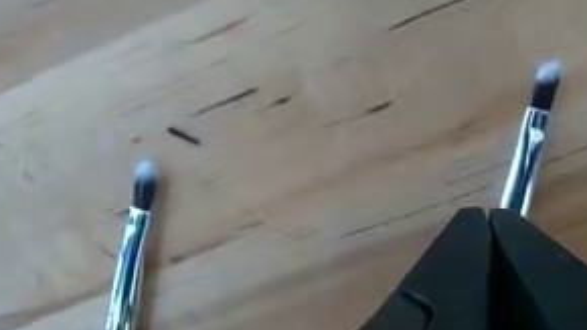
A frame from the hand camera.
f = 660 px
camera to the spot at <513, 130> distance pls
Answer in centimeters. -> 11.8
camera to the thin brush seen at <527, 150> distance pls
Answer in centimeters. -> 11.8
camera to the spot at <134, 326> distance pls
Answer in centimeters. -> 14.6
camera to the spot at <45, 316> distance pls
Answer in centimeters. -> 15.3
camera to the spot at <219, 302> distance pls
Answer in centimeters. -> 14.1
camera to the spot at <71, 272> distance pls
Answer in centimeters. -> 15.0
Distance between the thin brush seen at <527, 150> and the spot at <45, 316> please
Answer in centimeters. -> 10.6
